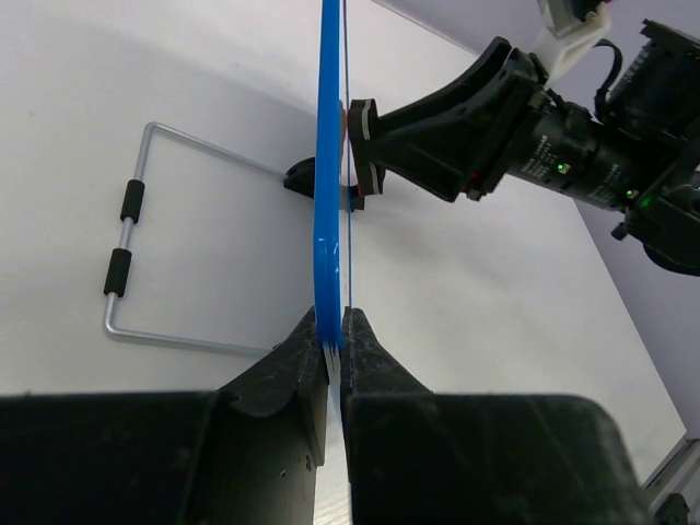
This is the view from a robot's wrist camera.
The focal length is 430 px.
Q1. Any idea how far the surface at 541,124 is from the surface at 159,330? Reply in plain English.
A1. About 27.3 centimetres, straight-line.

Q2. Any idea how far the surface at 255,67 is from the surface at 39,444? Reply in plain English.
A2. About 41.2 centimetres, straight-line.

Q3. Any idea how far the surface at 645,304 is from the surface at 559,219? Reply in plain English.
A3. About 22.0 centimetres, straight-line.

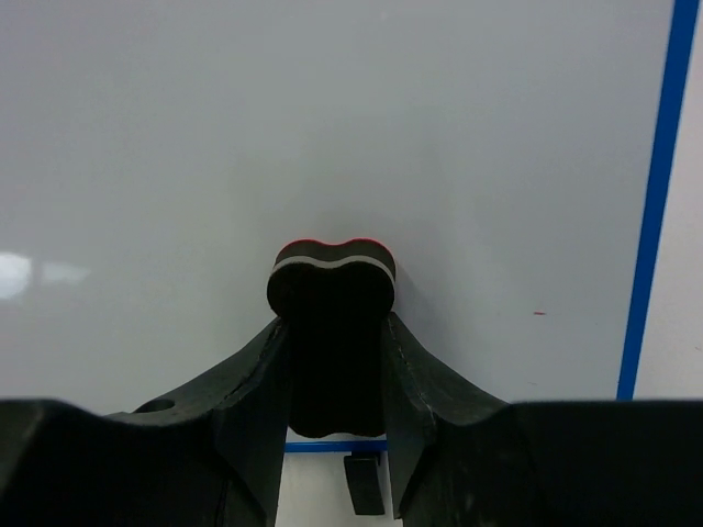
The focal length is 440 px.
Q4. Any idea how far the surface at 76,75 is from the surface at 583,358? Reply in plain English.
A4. About 19.6 centimetres, straight-line.

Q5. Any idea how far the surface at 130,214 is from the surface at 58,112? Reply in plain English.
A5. About 3.7 centimetres, straight-line.

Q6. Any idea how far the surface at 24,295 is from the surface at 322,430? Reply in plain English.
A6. About 12.6 centimetres, straight-line.

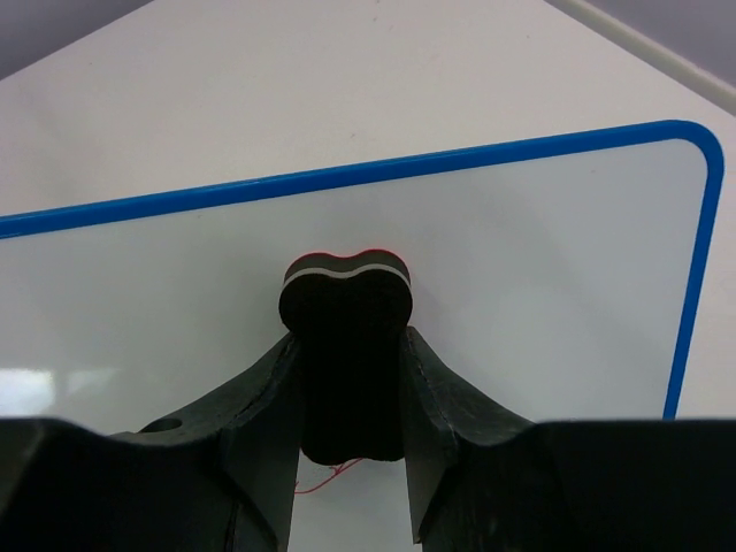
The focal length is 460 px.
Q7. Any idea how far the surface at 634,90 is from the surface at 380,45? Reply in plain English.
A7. About 22.5 centimetres, straight-line.

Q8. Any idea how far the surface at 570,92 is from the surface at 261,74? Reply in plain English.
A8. About 27.1 centimetres, straight-line.

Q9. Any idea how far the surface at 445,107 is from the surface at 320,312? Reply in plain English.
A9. About 30.3 centimetres, straight-line.

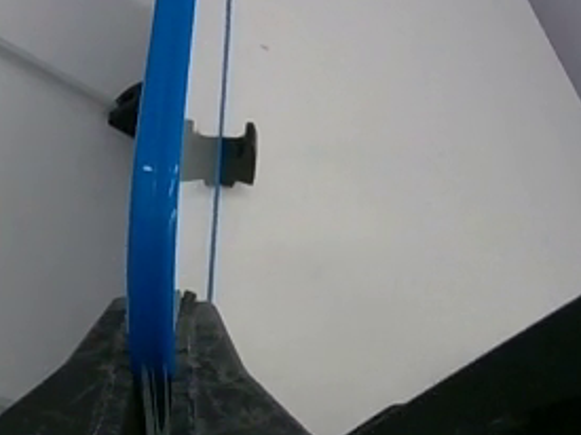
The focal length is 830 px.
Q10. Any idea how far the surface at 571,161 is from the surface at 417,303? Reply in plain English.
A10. About 32.4 centimetres, straight-line.

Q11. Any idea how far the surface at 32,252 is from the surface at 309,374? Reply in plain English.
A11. About 14.2 centimetres, straight-line.

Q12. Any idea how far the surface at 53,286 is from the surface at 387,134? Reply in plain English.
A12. About 28.0 centimetres, straight-line.

